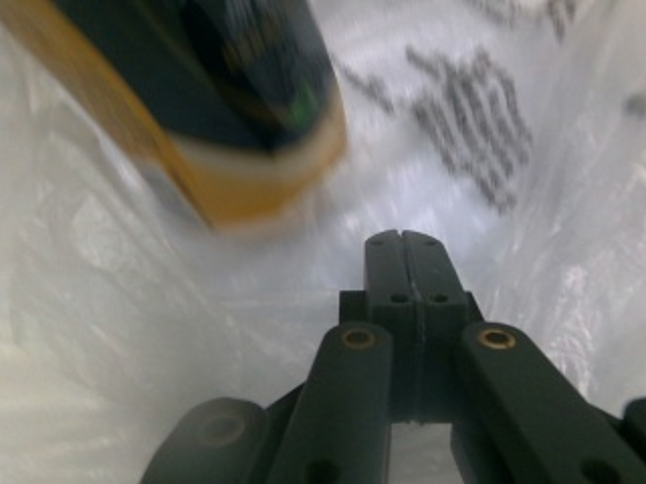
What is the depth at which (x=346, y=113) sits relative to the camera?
0.492 feet

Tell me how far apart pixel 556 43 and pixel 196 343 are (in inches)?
6.27

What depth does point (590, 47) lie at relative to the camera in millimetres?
144

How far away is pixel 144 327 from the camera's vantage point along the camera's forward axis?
15.0 centimetres

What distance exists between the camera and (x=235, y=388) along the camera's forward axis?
0.455 feet

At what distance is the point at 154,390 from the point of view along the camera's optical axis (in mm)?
144

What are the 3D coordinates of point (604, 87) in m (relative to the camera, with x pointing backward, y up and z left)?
(-0.142, 0.053, -0.097)

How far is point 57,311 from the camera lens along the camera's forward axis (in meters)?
0.154

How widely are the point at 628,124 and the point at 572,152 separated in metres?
0.020

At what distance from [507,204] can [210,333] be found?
10.9cm

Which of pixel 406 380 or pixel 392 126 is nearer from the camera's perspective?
pixel 406 380

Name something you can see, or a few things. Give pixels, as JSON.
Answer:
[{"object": "film", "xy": [479, 122]}]

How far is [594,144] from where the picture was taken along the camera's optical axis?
140 mm

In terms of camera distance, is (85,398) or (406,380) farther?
(85,398)

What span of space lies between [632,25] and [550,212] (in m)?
0.074

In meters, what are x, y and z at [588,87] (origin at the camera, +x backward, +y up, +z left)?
(-0.143, 0.053, -0.092)

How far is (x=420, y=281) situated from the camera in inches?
3.41
